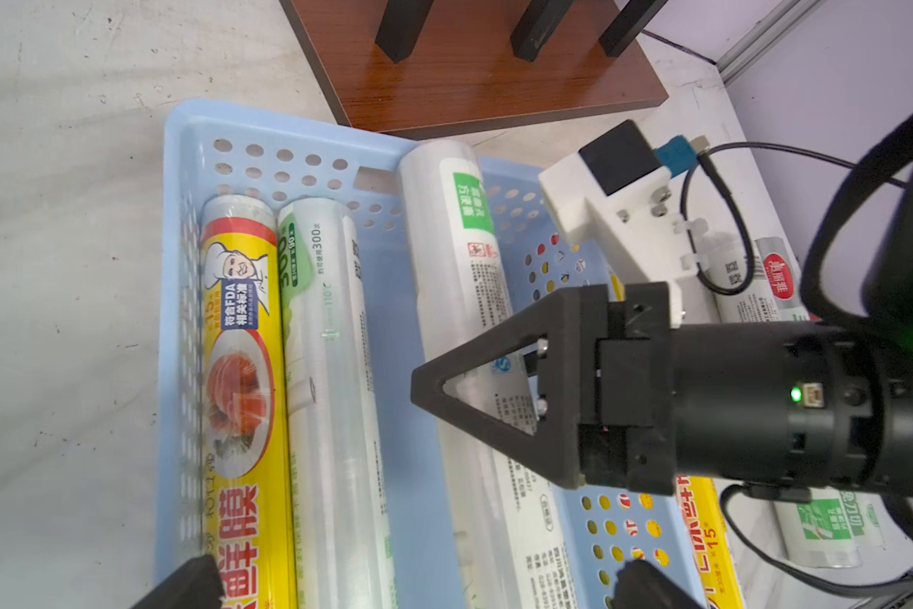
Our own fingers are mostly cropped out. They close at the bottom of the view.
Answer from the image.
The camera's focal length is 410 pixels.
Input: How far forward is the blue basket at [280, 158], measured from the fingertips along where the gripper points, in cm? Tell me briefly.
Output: Close to 17.4cm.
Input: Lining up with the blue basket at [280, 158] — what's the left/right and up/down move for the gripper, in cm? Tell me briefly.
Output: 7.6cm left and 7.4cm up, roughly.
